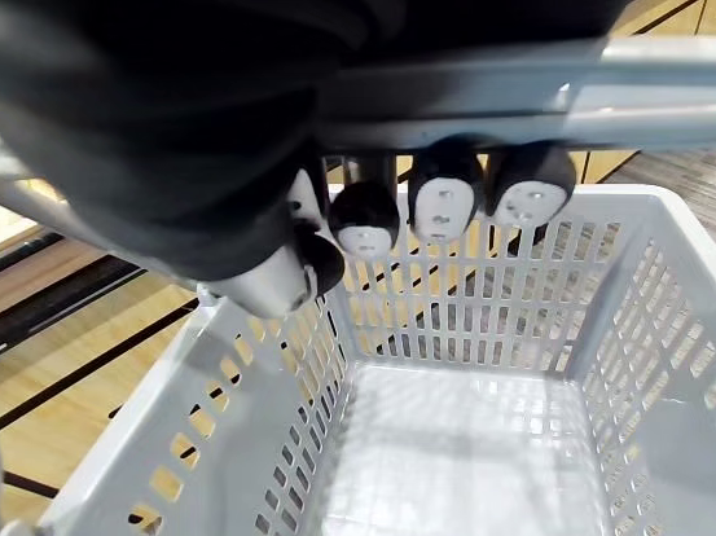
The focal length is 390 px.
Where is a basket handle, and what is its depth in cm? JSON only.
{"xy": [689, 87], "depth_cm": 6.7}
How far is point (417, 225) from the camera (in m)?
0.09
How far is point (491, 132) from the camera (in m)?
0.08
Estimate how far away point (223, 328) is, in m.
0.21
